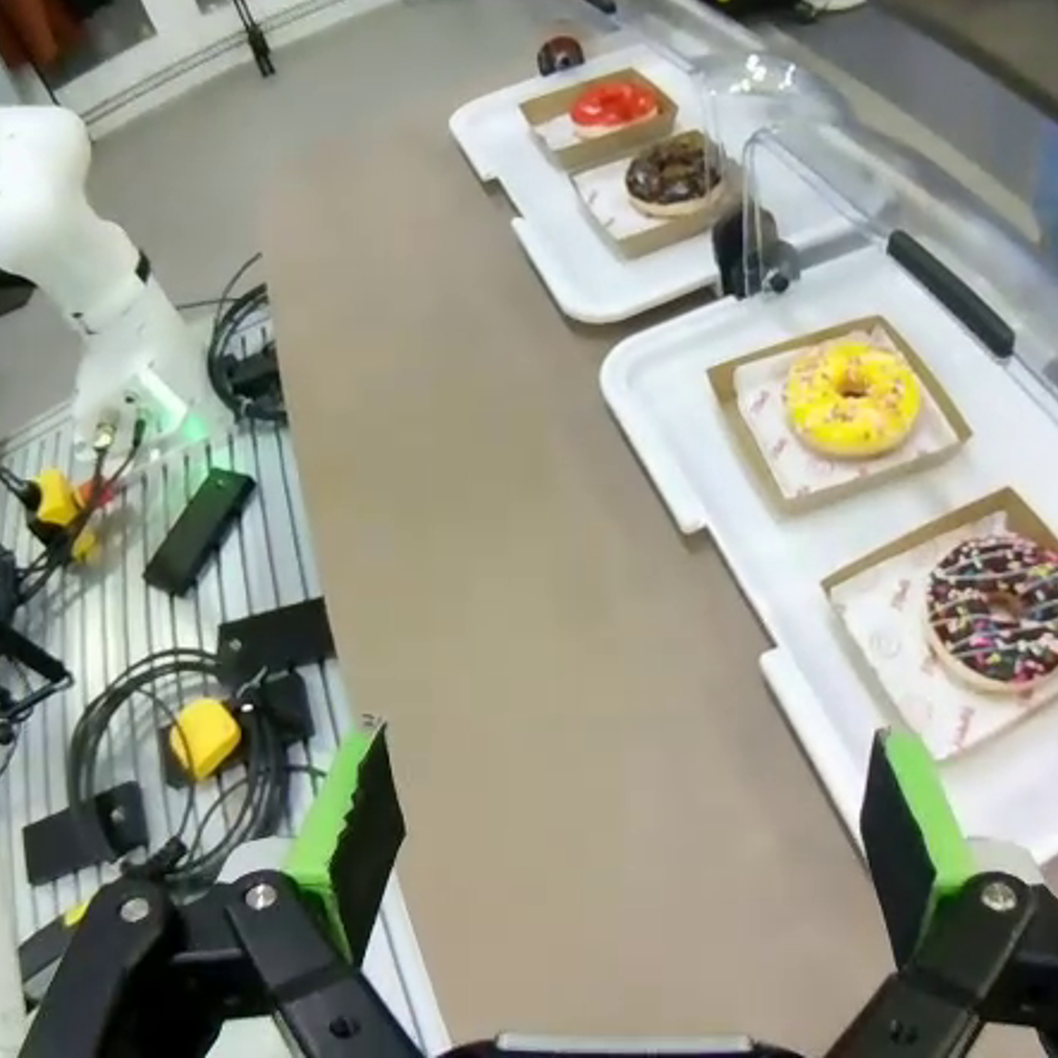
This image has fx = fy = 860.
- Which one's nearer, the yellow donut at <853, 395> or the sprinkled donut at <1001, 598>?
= sprinkled donut
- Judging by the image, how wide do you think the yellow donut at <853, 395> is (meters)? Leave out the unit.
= 0.090
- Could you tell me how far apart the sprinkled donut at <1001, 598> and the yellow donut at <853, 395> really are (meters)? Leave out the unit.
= 0.197
